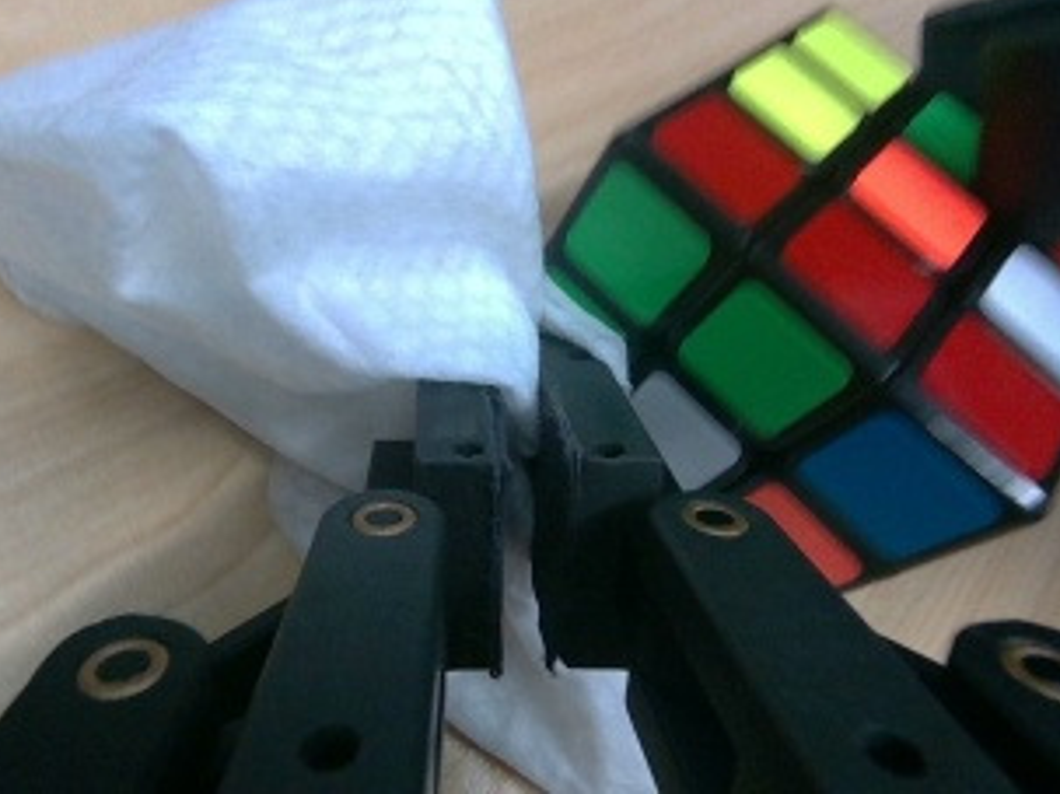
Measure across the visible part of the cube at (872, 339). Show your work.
Physical size ≈ 6.3 cm
Endpoints: (624, 133), (1052, 488)
Apparent size = √((1052 − 624)² + (488 − 133)²) = 556 px
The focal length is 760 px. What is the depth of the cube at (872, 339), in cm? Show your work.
Depth = focal length × physical size ÷ apparent size = 760 × 6.3 ÷ 556 = 8.6 cm
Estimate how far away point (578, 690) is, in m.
0.09
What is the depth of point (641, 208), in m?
0.10
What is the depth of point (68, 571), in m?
0.10
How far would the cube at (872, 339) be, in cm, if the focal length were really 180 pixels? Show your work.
Depth = focal length × physical size ÷ apparent size = 180 × 6.3 ÷ 556 = 2.0 cm
